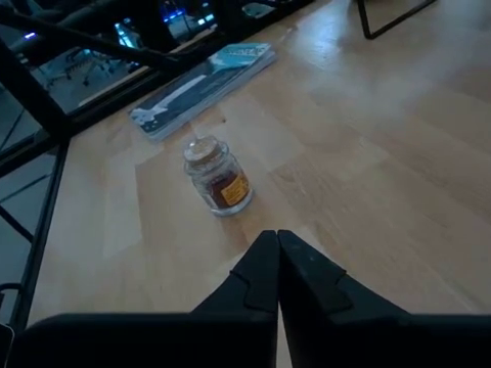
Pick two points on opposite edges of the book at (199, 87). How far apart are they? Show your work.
True size ≈ 21.7 cm
Edge pixels: (141, 127), (265, 43)
Size in pixels = √((265 - 141)² + (127 - 43)²) = 150 px
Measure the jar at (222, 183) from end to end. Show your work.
True size ≈ 6.7 cm
Edge pixels: (196, 140), (238, 210)
Size in pixels = √((238 - 196)² + (210 - 140)²) = 82 px
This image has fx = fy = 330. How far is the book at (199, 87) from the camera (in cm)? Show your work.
Distance = focal length × true size / size in pixels = 330 × 21.7 / 150 = 47.7 cm
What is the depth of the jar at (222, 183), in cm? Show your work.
Distance = focal length × true size / size in pixels = 330 × 6.7 / 82 = 27.0 cm
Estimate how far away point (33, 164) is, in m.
0.59
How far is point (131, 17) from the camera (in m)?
0.91
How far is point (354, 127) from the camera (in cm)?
29.9
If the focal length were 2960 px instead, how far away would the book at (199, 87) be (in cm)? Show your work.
Distance = focal length × true size / size in pixels = 2960 × 21.7 / 150 = 428.2 cm
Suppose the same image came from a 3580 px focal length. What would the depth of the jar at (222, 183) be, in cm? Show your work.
Distance = focal length × true size / size in pixels = 3580 × 6.7 / 82 = 292.5 cm
